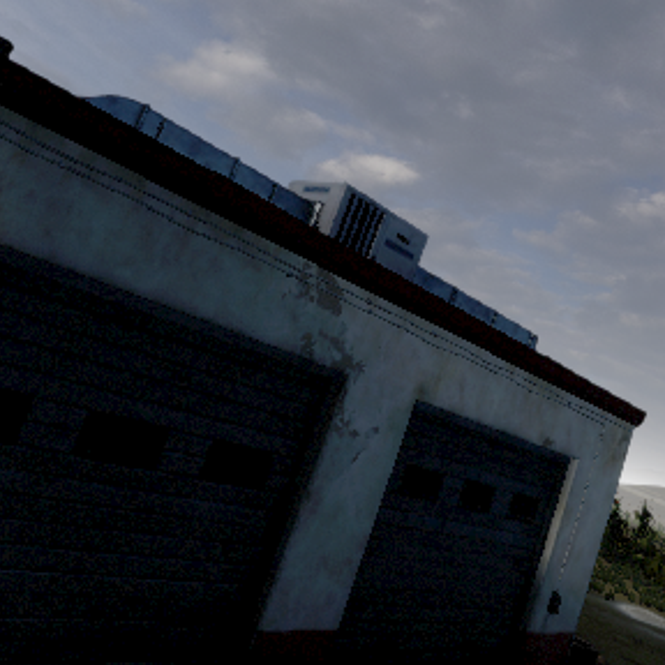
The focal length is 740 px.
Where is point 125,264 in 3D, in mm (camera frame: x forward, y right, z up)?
(5511, -1417, 505)

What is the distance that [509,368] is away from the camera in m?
8.62

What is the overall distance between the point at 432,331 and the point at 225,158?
8.80 feet

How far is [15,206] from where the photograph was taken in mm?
4999

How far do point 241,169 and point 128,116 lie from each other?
118 cm

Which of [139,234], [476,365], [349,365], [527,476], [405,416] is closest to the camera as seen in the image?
[139,234]

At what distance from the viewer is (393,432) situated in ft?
24.8

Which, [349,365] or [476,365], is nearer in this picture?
[349,365]

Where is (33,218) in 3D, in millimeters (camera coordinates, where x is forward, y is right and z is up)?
(5077, -1875, 759)

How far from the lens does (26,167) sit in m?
4.99

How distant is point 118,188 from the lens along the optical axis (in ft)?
17.6

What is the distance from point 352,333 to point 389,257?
1710 millimetres

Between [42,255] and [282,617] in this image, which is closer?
[42,255]

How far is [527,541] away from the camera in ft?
32.2

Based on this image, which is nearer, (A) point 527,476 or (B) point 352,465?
(B) point 352,465

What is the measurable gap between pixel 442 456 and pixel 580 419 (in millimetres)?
2645

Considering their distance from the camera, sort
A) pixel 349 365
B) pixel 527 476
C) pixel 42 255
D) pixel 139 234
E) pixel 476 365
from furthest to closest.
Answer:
pixel 527 476
pixel 476 365
pixel 349 365
pixel 139 234
pixel 42 255

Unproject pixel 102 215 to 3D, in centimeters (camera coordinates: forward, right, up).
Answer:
(534, -153, 82)

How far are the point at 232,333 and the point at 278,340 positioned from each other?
1.31 ft

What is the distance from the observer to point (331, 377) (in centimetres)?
705

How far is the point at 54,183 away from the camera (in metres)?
5.11

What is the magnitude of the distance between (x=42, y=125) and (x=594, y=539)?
9183mm

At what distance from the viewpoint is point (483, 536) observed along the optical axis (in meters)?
9.14
